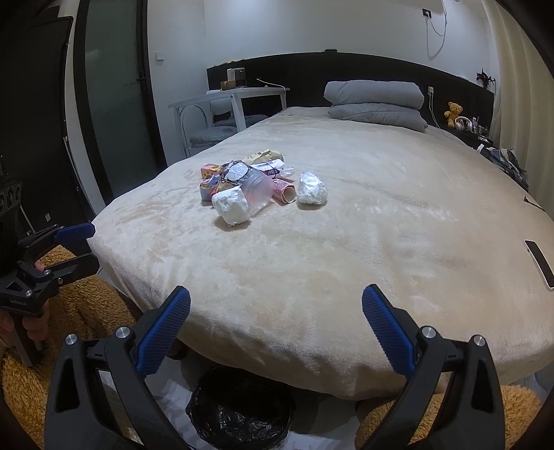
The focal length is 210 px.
If I'm looking through this camera, how far away is pixel [412, 142]? Tell me briefly.
Pixel [412, 142] has a depth from the camera of 69.8 centimetres.
Taking pixel [204, 174] as the reference, how far behind it is pixel [270, 55] in depth? Use a full sentence.
The additional distance from the camera to pixel [270, 55], beyond pixel [204, 174], is 108.5 centimetres.
So how far away from us is pixel [150, 146] in this picture? Use a full sentence.
Relative to the camera, pixel [150, 146] sits at a depth of 147.1 centimetres.
I'd like the distance from the camera to pixel [155, 327]. Tell me briefly.
The depth of pixel [155, 327] is 7.1 centimetres.
If I'm looking through this camera, how far away is pixel [246, 179]? Tell me briefly.
The camera's distance to pixel [246, 179] comes out to 32.0 centimetres.
Estimate the distance that separates pixel [155, 327] and pixel [412, 142]. Use a full sentence.
Measured point to point, pixel [155, 327] and pixel [412, 142] are 97.8 centimetres apart.
Please report the distance between the lens and pixel [387, 162]. Tell me briefly.
The picture puts pixel [387, 162] at a depth of 48.9 centimetres.
